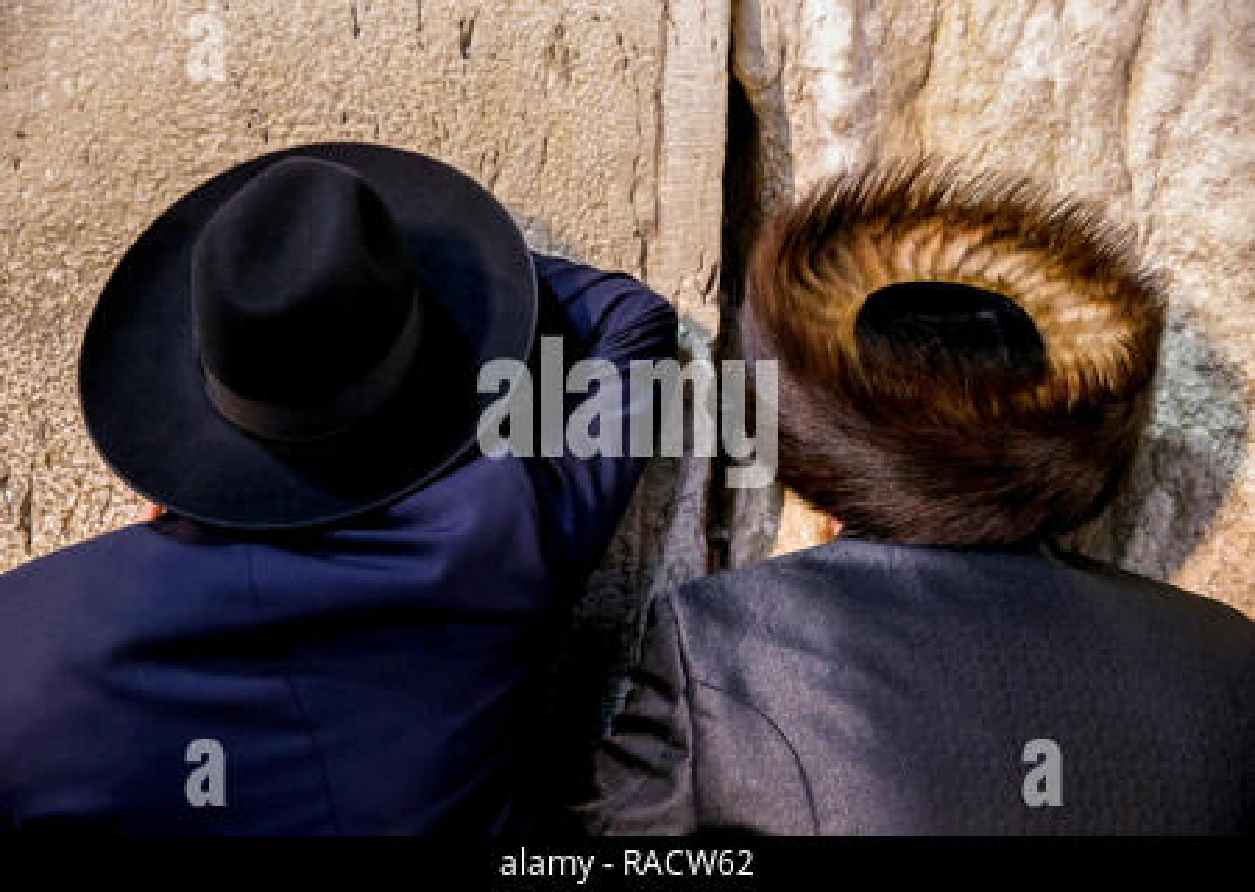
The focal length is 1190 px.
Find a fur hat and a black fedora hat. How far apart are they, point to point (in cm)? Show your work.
Fur hat: at (952, 352), depth ~ 91.1 cm
Black fedora hat: at (308, 338), depth ~ 79.3 cm
Offset in the image plane ~ 46.1 cm
Depth offset = 91.1 - 79.3 = 11.8 cm
Straight-line distance = sqrt(offset in the image plane**2 + depth offset**2) = sqrt(46.1**2 + 11.8**2) = 47.6 cm
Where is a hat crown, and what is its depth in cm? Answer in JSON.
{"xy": [299, 285], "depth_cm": 78.7}
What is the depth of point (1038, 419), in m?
0.876
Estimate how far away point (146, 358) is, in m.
0.915
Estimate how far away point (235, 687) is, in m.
0.833
